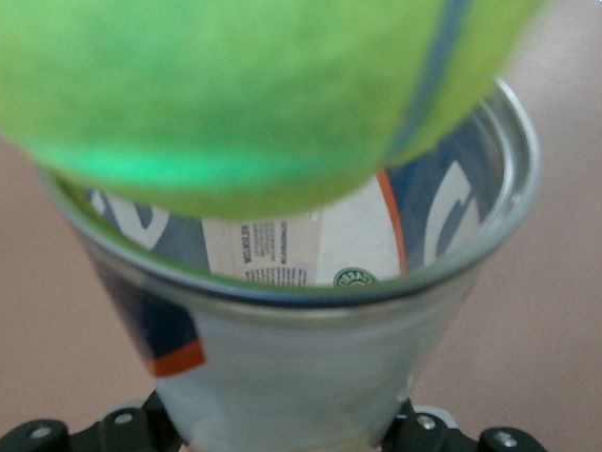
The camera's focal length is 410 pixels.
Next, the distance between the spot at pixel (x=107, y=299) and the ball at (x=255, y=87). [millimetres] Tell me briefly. approx 225 mm
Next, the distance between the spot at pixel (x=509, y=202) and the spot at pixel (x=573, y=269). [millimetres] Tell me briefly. approx 266 mm
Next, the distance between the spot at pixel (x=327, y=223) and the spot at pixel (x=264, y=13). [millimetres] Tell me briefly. approx 63 mm
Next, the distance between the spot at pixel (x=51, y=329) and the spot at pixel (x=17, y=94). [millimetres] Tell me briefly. approx 205 mm
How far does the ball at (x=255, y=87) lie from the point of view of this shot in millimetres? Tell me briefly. The ball at (x=255, y=87) sits about 101 mm away.
